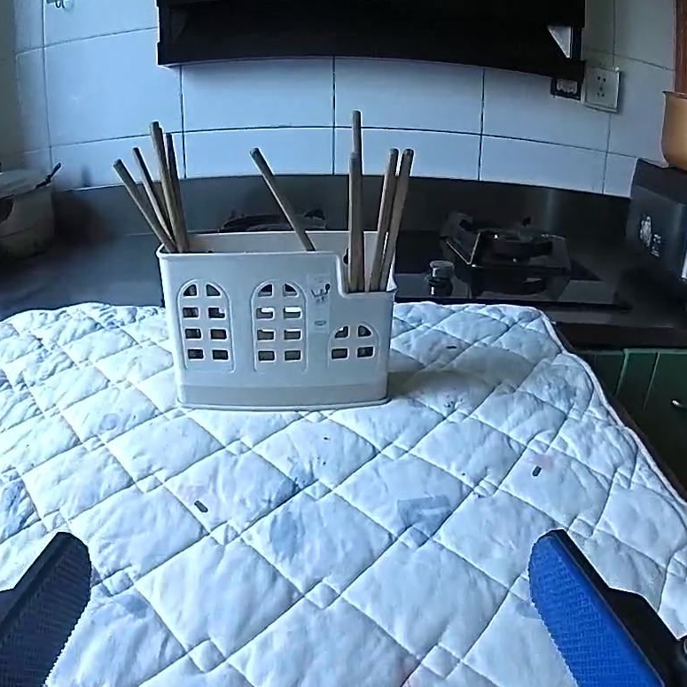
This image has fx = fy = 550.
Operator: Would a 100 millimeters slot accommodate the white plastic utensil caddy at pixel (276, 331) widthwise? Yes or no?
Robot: no
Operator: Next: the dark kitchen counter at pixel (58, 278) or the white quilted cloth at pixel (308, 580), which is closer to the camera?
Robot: Pretty sure it's the white quilted cloth.
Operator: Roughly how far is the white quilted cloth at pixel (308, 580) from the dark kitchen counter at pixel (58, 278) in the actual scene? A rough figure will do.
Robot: 81 centimeters
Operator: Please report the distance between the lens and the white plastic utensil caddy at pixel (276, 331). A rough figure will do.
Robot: I'd say 45 centimeters.
